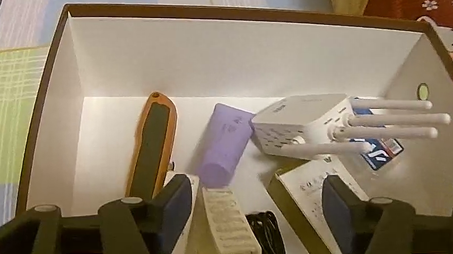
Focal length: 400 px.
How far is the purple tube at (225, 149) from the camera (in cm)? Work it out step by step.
Physical span: about 3.7 cm
Edge pixels: (202, 142), (242, 154)
Apparent span = sqrt((242 - 202)^2 + (154 - 142)^2) = 42 px
Depth = focal length * physical span / apparent span = 400 * 3.7 / 42 = 35.2 cm
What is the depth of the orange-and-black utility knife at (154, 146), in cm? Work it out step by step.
Physical span: about 3.2 cm
Edge pixels: (136, 143), (172, 150)
Apparent span = sqrt((172 - 136)^2 + (150 - 143)^2) = 37 px
Depth = focal length * physical span / apparent span = 400 * 3.2 / 37 = 34.6 cm
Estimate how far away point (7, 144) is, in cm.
31.8
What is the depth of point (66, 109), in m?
0.297
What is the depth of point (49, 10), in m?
0.442
